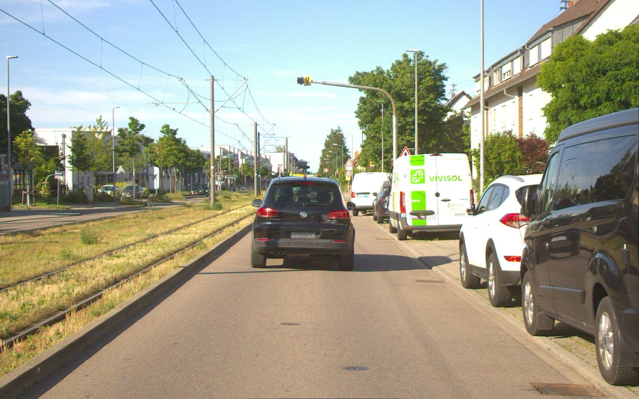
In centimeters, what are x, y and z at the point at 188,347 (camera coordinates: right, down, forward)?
(-119, 140, 1053)

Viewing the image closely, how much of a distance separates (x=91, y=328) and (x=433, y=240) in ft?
60.3

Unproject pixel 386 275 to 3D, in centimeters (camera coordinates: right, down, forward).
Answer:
(118, 137, 1952)

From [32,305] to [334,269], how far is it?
7.59m

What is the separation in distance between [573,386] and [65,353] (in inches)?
161

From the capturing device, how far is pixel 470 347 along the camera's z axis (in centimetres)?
1099

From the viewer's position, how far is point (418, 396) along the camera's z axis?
8.51m

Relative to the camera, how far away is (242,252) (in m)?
24.3

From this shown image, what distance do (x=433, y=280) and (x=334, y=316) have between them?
5809mm

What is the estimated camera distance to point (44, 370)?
8525 mm

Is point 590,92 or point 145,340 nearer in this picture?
point 145,340

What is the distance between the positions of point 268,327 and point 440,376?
332cm

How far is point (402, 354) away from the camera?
10.5m

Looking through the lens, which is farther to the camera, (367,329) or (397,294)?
(397,294)

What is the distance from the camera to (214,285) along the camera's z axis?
1683 centimetres

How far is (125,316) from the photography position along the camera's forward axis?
12.0 m

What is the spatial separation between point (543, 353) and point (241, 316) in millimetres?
3939

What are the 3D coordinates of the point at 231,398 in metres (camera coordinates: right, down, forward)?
(-0.62, 1.45, 8.17)

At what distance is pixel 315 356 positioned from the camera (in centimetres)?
1014

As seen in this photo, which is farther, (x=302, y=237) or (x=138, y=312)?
(x=302, y=237)

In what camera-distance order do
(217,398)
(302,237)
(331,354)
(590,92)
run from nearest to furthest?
(217,398)
(331,354)
(302,237)
(590,92)

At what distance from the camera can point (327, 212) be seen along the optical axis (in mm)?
19371

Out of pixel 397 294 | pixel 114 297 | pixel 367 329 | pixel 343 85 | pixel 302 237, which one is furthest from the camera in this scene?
pixel 343 85
